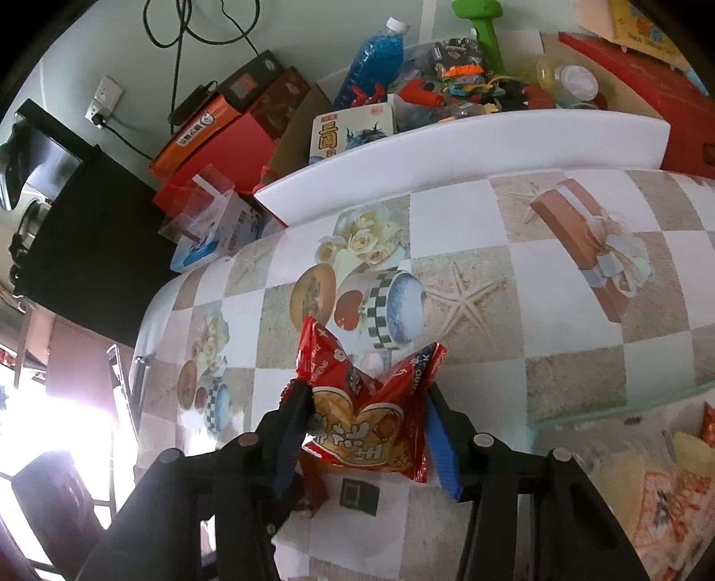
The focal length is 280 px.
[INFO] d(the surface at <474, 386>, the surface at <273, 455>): 103 mm
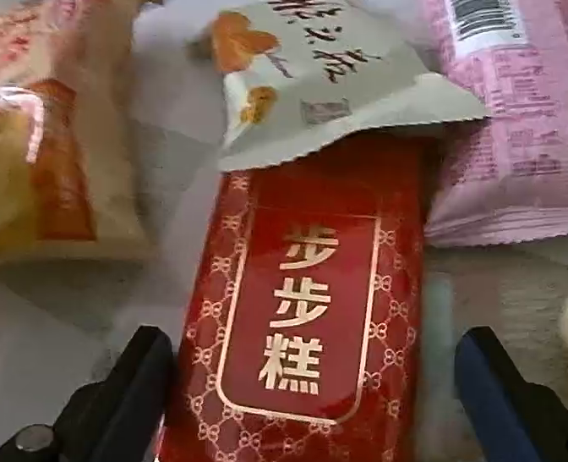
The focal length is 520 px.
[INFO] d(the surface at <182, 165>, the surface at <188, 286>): 38 mm
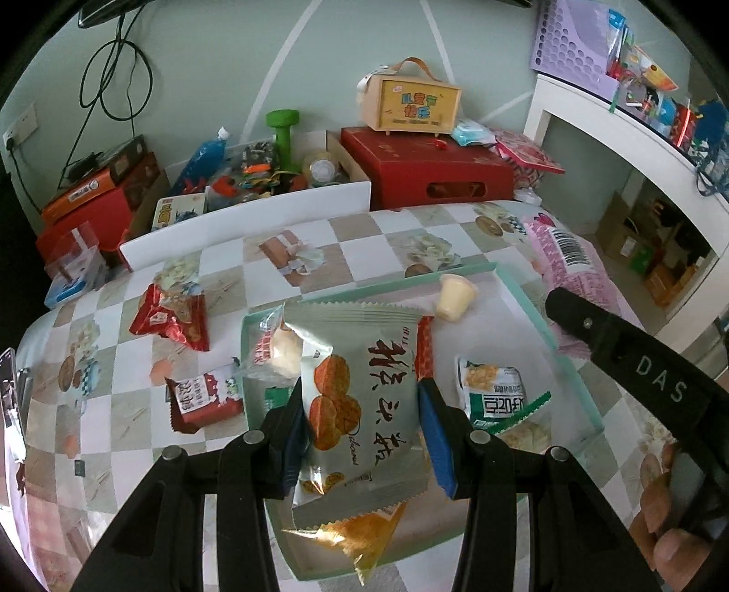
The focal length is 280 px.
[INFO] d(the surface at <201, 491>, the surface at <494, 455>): 89 mm
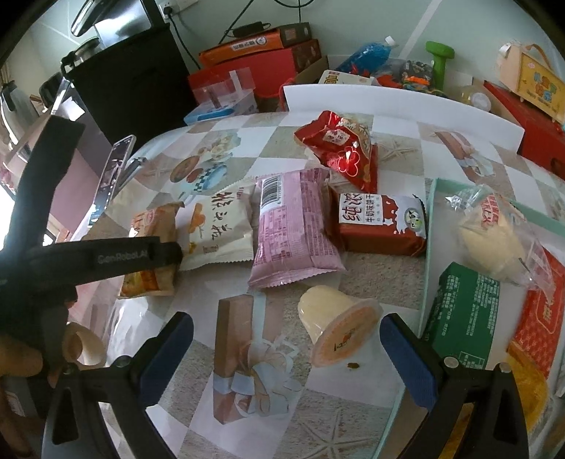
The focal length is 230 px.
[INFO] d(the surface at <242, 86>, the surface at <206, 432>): 584 mm
